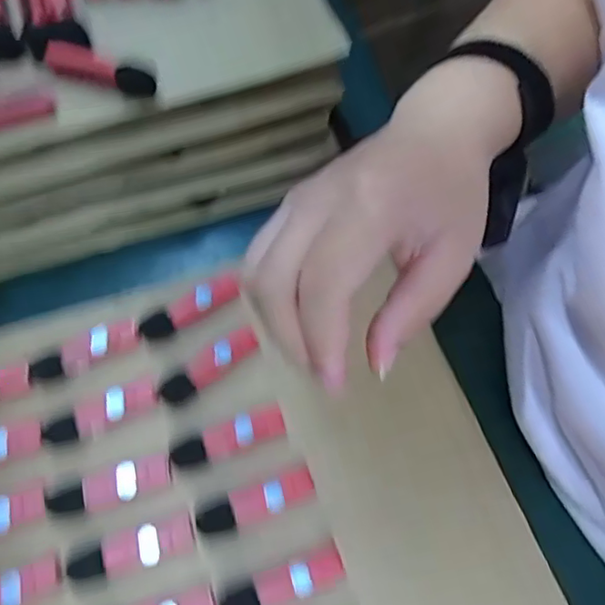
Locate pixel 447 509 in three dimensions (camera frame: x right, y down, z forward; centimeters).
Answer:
(7.6, 10.9, 31.2)

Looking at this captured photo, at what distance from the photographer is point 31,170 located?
1.048 feet

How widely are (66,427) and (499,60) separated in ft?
0.976

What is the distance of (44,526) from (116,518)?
38 mm

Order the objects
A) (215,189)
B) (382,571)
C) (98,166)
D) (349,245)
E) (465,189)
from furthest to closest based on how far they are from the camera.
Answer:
1. (215,189)
2. (98,166)
3. (382,571)
4. (465,189)
5. (349,245)

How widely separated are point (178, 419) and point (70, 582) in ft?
0.310

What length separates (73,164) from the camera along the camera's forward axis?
32.6 centimetres

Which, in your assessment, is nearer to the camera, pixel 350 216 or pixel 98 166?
pixel 350 216

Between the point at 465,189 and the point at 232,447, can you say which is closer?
the point at 465,189

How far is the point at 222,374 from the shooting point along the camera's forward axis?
332 millimetres

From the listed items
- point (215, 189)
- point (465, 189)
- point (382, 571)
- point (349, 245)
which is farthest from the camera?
point (215, 189)

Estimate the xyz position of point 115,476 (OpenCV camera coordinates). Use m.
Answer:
(-0.101, 0.093, 0.307)

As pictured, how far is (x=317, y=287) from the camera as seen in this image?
203 millimetres

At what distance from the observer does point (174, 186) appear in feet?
1.186

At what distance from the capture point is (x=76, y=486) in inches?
12.07

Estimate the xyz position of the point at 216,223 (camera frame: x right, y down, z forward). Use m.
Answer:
(-0.060, -0.055, 0.388)

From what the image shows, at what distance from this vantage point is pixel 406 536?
0.307m

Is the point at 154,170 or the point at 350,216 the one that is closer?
the point at 350,216

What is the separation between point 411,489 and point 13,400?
22.8 cm

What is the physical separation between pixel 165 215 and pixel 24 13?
0.474 ft

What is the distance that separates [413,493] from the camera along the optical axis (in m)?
0.314

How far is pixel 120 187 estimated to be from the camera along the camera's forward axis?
348 millimetres
